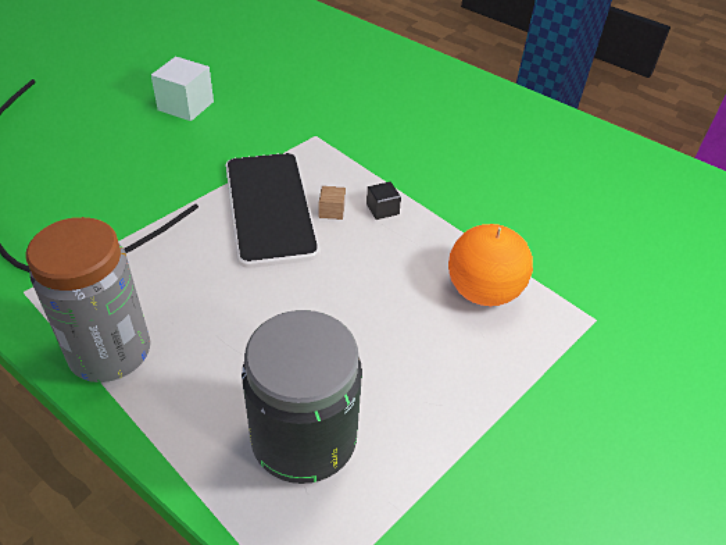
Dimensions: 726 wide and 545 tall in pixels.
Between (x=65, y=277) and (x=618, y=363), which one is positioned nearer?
(x=65, y=277)

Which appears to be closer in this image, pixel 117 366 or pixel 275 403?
pixel 275 403

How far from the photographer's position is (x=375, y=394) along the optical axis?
527mm

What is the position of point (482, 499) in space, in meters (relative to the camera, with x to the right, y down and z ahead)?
(0.082, 0.155, 0.474)

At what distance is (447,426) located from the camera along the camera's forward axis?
1.677 feet

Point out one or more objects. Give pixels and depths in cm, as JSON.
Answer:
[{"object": "cube", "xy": [332, 202], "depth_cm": 64.3}, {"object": "phone", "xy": [271, 210], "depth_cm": 65.1}, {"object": "jar", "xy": [89, 298], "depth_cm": 45.0}, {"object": "block", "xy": [182, 88], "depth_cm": 72.9}]

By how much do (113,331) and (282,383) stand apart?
0.151 m

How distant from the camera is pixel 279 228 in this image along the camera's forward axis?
63.5cm

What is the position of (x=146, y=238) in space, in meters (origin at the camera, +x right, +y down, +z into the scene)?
(-0.198, -0.031, 0.623)

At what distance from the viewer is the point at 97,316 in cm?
46.5

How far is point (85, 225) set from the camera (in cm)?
46.6

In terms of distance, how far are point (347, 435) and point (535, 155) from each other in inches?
16.67

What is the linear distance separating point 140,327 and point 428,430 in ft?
0.745

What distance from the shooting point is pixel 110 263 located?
0.452m

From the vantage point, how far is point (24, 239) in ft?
2.039

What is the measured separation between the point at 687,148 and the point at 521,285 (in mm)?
2126

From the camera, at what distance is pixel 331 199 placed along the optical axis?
2.111 ft
